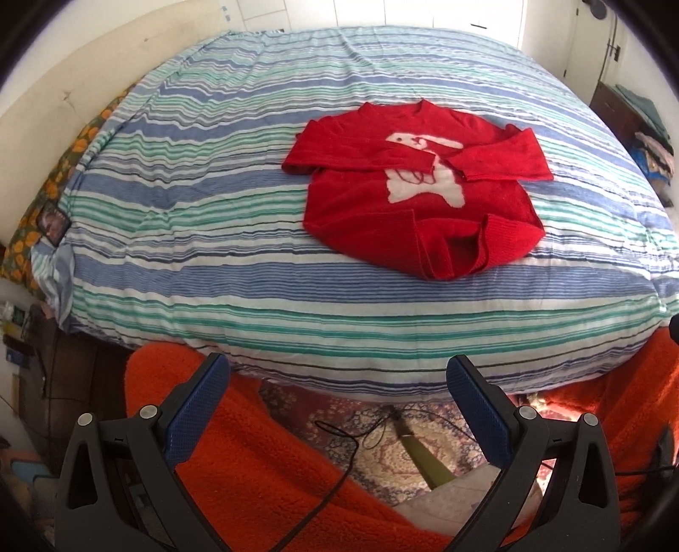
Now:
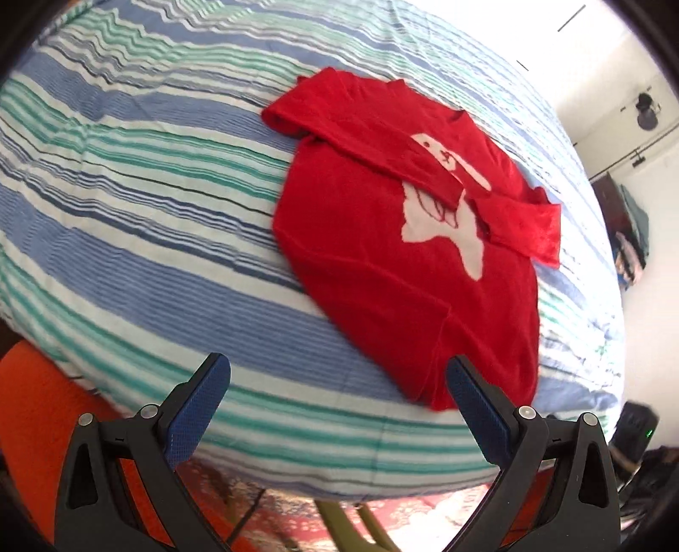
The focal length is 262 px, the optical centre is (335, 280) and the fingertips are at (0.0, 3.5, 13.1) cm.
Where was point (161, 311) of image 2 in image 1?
[254, 286]
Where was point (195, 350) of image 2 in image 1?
[279, 299]
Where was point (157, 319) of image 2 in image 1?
[253, 290]
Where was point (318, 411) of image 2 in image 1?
[364, 319]
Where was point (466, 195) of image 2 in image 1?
[439, 159]
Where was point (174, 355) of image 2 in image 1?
[267, 305]
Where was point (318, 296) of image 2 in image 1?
[347, 250]
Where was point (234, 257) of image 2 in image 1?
[292, 247]
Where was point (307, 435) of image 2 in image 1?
[359, 336]
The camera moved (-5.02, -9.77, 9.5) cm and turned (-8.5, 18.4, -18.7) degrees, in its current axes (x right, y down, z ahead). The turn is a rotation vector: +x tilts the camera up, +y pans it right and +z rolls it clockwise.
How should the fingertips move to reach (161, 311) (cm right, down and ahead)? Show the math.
Match in image 1: (254, 286)
Lens distortion: noticeable, but triangulation still works here
With the camera's turn undone = (254, 286) rotated by (8.5, -18.4, 18.7) degrees = (157, 198)
Shift in y = 198 - 311 = -113 px
Pixels from centre = 198 - 280 = -82 px
Depth = (focal length × move down - pixels from centre × move ahead) / shift = (262 × (-9.77) - (-82) × 9.5) / (-113) = (-2559.74 - (-779)) / (-113) = -1780.74 / (-113) = 15.8 cm
Right of the camera ≈ -12.6 cm
Down from the camera ≈ 2.2 cm
From the fingertips = (right, down, depth) - fingertips = (-12.6, 2.2, 15.8) - (0.0, 3.5, 13.1) = (-12.6, -1.3, 2.7) cm
Between the fingers? no
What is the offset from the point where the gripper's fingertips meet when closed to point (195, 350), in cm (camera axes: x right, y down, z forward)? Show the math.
Match in image 1: (279, 299)
Lens distortion: too large to triangulate
Depth by eye ≈ 14.9 cm
Right of the camera ≈ -9.2 cm
Down from the camera ≈ 4.6 cm
From the fingertips = (right, down, depth) - fingertips = (-9.2, 4.6, 14.9) - (0.0, 3.5, 13.1) = (-9.2, 1.1, 1.8) cm
Between the fingers? no
